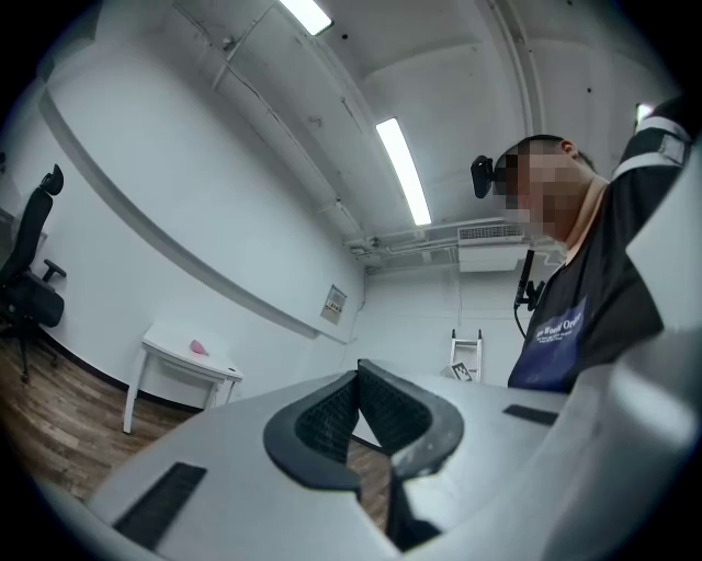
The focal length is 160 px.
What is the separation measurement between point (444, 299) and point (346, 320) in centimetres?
159.4

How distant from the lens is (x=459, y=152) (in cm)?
139.9

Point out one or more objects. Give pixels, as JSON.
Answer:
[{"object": "table", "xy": [185, 357]}]

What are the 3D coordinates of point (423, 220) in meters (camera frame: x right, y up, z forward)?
(0.768, 0.634, 1.671)

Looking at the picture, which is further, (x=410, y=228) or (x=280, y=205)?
(x=410, y=228)

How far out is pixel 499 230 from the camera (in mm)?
1540

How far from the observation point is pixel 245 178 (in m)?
1.391

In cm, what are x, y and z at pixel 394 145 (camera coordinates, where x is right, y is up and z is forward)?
(33.3, 109.1, 111.1)

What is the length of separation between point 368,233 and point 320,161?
1.276 meters

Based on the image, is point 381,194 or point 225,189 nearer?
point 225,189

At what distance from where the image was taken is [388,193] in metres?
2.012

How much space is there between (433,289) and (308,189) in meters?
2.393

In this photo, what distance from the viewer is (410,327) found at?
233.8 centimetres

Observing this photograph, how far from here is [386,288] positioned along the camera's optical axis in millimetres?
2970

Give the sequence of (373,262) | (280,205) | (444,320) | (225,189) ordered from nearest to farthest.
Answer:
(225,189) < (280,205) < (444,320) < (373,262)

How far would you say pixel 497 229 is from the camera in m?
1.549

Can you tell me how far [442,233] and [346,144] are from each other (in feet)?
5.832

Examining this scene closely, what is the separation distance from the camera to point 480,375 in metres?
1.507
